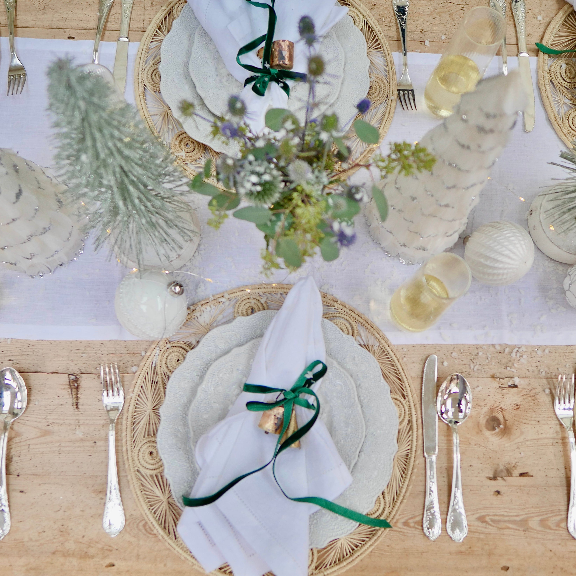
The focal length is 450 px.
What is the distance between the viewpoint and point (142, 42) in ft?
2.91

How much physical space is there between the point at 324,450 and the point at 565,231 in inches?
22.8

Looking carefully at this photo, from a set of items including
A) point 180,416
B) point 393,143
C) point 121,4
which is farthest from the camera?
point 121,4

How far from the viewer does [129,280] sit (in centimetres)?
74

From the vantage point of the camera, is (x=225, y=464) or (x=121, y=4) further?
(x=121, y=4)

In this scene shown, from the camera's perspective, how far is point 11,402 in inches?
31.5

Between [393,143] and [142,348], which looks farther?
[142,348]

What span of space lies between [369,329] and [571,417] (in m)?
0.42

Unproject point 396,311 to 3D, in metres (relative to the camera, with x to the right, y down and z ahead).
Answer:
(0.21, 0.04, 0.84)

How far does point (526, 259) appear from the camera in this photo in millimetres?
757

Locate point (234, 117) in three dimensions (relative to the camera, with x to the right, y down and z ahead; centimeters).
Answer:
(-7, -23, 60)

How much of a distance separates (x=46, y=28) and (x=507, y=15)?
973mm

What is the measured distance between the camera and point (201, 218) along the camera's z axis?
2.85 feet

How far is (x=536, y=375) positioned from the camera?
0.86 meters

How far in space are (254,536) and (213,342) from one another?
0.32m

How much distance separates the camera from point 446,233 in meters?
0.73

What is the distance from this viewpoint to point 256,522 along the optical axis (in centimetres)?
70

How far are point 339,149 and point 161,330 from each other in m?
0.42

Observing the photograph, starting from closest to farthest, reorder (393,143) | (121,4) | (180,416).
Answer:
(393,143) → (180,416) → (121,4)

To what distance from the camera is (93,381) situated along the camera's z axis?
828 millimetres

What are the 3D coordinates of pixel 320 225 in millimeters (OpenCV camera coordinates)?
(40, -77, 544)

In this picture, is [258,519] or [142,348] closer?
[258,519]

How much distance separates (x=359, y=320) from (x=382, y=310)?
59mm
